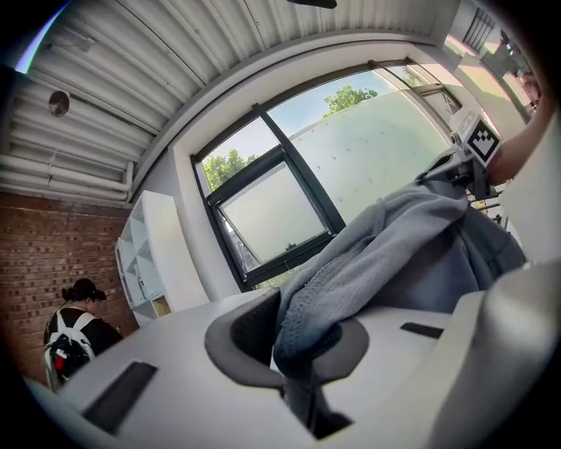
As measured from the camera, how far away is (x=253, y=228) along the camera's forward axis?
1126 millimetres

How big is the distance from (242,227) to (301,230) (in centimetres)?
52.7

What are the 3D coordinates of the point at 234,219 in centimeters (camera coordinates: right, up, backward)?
(-43.7, 3.1, -117.2)

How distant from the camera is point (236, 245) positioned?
44.75 inches

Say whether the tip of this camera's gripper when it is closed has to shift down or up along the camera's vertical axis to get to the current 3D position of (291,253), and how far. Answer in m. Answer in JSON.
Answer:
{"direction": "down", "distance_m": 0.168}

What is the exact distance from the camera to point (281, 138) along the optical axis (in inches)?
38.98

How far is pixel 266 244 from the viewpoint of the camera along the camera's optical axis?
109.4 centimetres

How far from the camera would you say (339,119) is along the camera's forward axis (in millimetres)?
963

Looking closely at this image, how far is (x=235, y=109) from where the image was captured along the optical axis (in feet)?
3.339

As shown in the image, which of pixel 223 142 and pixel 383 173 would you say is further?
pixel 223 142

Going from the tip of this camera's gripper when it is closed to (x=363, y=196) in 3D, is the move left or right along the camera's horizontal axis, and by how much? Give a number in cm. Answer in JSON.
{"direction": "right", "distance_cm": 62.0}

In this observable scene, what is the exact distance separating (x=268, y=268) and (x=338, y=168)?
38.15 inches

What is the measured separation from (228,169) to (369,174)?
4.119ft

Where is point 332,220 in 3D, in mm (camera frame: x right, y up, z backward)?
(350, 17, -877)

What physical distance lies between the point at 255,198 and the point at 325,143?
77.4cm

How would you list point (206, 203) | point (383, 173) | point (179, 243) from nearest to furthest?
point (179, 243) → point (383, 173) → point (206, 203)

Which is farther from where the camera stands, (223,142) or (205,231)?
(223,142)

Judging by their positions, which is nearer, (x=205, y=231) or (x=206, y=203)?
(x=205, y=231)

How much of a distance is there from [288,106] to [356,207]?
3.894 ft

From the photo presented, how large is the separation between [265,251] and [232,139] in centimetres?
116.4

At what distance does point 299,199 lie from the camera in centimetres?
103.6

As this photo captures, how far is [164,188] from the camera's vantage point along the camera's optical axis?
3.135ft

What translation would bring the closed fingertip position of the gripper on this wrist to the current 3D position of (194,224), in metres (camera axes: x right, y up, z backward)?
(-0.663, 0.039, -0.769)

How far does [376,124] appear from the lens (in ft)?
2.876

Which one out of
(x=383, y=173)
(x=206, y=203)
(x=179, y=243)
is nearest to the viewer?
(x=179, y=243)

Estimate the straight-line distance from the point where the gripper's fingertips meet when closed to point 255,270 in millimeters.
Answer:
984

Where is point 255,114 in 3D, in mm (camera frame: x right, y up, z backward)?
(-268, 1100, -1098)
